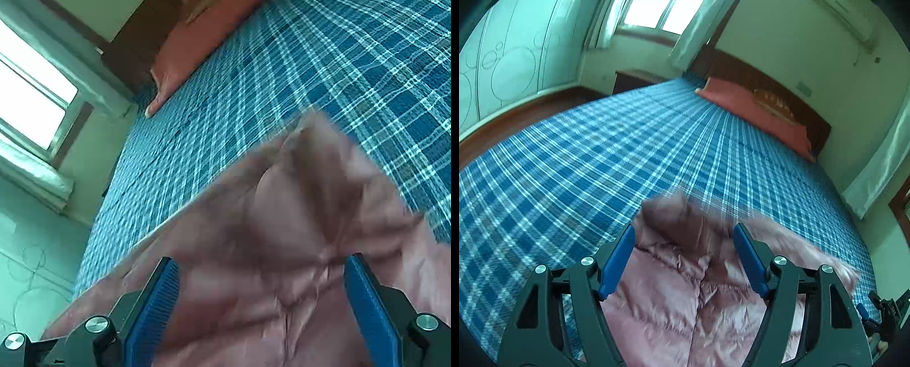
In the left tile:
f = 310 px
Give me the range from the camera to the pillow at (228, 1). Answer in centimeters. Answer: ~99.5 centimeters
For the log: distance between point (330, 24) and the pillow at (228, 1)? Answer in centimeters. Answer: ~73.9 centimeters
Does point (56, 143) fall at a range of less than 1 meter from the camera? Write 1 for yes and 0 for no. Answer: 0
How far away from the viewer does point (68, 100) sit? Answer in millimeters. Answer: ~1909 millimeters
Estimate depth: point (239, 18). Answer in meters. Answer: ~0.968 meters
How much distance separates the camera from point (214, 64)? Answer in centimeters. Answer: ~90.1 centimeters
